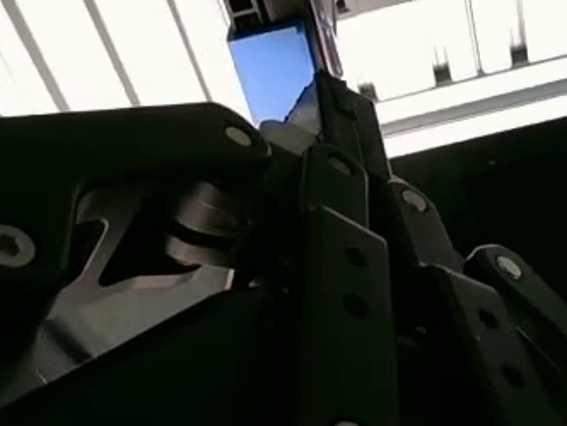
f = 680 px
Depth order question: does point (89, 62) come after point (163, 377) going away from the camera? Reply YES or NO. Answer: YES.
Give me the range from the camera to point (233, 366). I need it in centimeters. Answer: Looks like 7.8 cm.
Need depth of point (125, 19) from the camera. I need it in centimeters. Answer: About 33.2 cm from the camera.
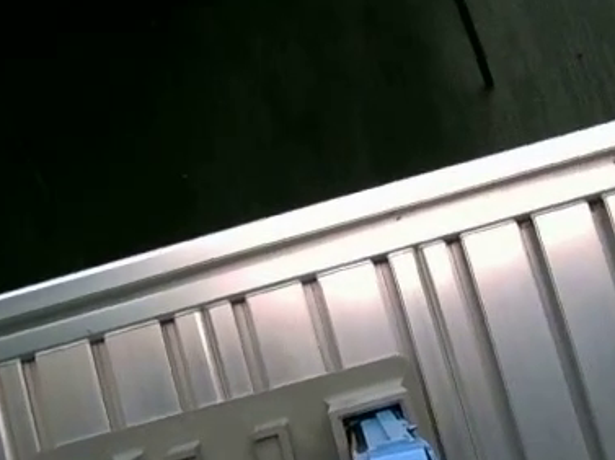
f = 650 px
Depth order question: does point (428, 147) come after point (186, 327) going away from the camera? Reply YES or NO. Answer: YES.
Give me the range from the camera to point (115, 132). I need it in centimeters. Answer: Looks like 120.6 cm.
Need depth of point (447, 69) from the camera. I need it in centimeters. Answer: About 117.7 cm from the camera.
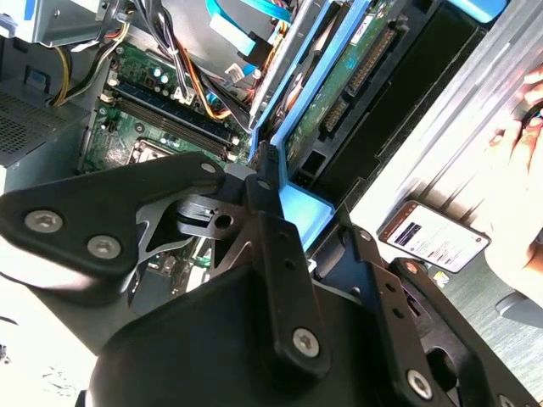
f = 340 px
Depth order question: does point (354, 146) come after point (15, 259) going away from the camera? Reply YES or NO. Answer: YES.
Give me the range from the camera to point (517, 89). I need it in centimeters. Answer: Looks like 38.8 cm.
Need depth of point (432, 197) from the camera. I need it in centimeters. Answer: About 46.2 cm from the camera.
